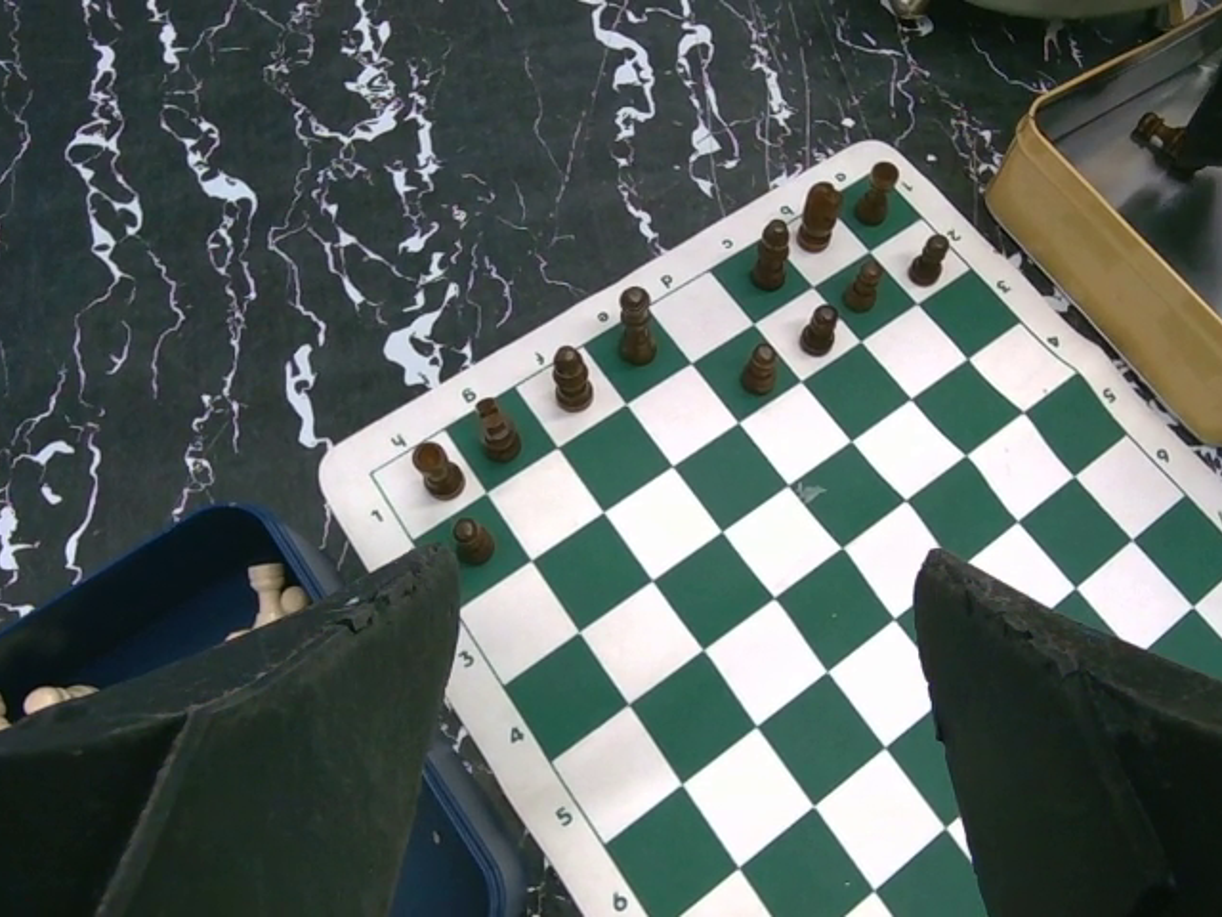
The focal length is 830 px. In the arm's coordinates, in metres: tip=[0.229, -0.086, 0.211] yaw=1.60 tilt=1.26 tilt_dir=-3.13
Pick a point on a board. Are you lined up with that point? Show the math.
Board: at (686, 688)
Where the gripper would land if lowered straight down: (662, 691)
Offset right in the image ≈ 0.010 m
Offset up in the image ≈ 0.001 m
Image right, in the arm's axes = (cos(yaw), sin(yaw)) = (cos(1.60), sin(1.60)) = (-0.029, 1.000)
Image up, in the arm's axes = (-sin(yaw), cos(yaw)) = (-1.000, -0.029)
Move = offset right * image right + offset up * image up = 0.010 * (-0.029, 1.000) + 0.001 * (-1.000, -0.029) = (-0.001, 0.010) m
Goal = tip + move = (0.229, -0.086) + (-0.001, 0.010) = (0.228, -0.076) m
Length of the move = sqrt((-0.001)^2 + 0.010^2) = 0.010 m
Lined up (within 0.02 m)? 0.010 < 0.02, so yes
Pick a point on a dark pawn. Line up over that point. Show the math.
Dark pawn: at (440, 472)
Where the gripper would land if lowered straight down: (662, 691)
Offset right in the image ≈ -0.094 m
Offset up in the image ≈ 0.085 m
Image right, in the arm's axes = (cos(yaw), sin(yaw)) = (cos(1.60), sin(1.60)) = (-0.029, 1.000)
Image up, in the arm's axes = (-sin(yaw), cos(yaw)) = (-1.000, -0.029)
Move = offset right * image right + offset up * image up = -0.094 * (-0.029, 1.000) + 0.085 * (-1.000, -0.029) = (-0.082, -0.096) m
Goal = tip + move = (0.229, -0.086) + (-0.082, -0.096) = (0.147, -0.182) m
Length of the move = sqrt((-0.082)^2 + (-0.096)^2) = 0.126 m
Lined up already (within 0.02 m)? 0.126 >= 0.02, so no
